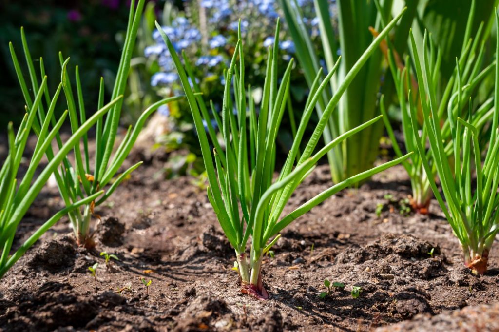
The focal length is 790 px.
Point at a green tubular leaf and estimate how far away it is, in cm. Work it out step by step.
Position in the image: (202, 143)
Edge pixels: (157, 21), (234, 247)
Size in pixels = sqrt((234 - 157)^2 + (247 - 21)^2) = 239 px
Real size ≈ 22.6 cm
Distance from the camera = focal length * real size / size in pixels = 790 * 22.6 / 239 = 74.7 cm
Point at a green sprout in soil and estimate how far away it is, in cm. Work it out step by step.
Position in the image: (258, 149)
Edge pixels: (244, 293), (278, 21)
Size in pixels = sqrt((278 - 244)^2 + (293 - 21)^2) = 274 px
Real size ≈ 27.0 cm
Distance from the camera = focal length * real size / size in pixels = 790 * 27.0 / 274 = 77.8 cm
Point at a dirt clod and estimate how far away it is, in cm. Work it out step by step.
Position in the image: (55, 254)
Edge pixels: (29, 265), (75, 245)
Size in pixels = sqrt((75 - 29)^2 + (265 - 245)^2) = 50 px
Real size ≈ 5.6 cm
Distance from the camera = focal length * real size / size in pixels = 790 * 5.6 / 50 = 88.5 cm
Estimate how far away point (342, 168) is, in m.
1.19
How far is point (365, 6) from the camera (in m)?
1.09
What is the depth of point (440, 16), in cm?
106.5
